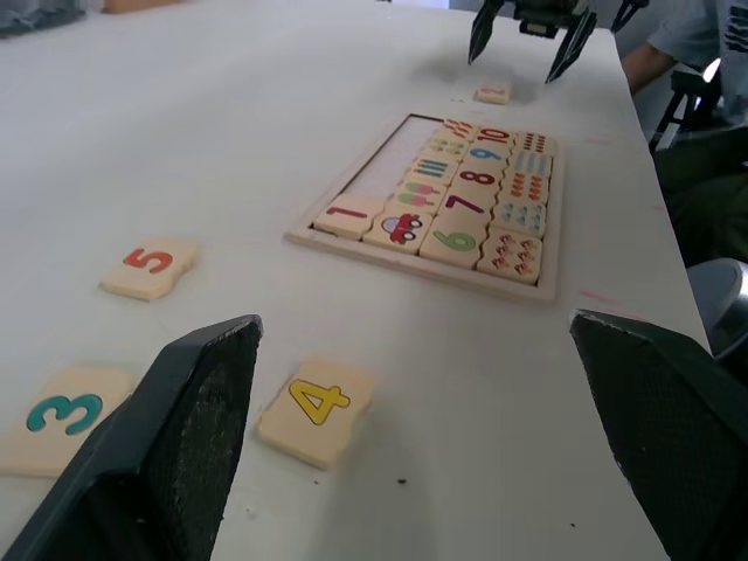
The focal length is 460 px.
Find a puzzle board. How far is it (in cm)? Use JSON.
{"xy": [401, 157], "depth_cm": 30.3}
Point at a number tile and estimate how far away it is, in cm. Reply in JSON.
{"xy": [152, 269], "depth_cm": 19.6}
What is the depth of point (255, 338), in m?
0.095
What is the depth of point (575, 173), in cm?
30.7
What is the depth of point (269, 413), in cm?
14.7
